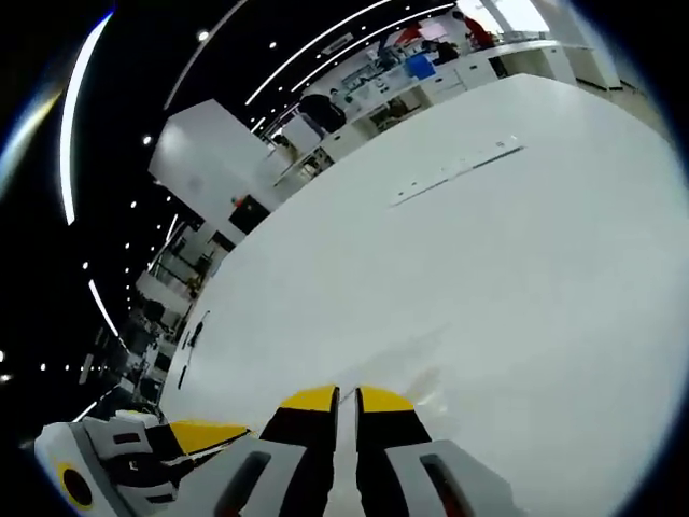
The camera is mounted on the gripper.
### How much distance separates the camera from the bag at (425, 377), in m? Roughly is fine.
0.20 meters

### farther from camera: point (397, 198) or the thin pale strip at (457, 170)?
point (397, 198)

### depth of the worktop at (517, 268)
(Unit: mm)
193 millimeters

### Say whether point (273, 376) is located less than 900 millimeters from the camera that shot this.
yes

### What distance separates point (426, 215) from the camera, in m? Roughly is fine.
0.34 meters

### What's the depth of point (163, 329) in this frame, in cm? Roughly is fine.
415 centimeters

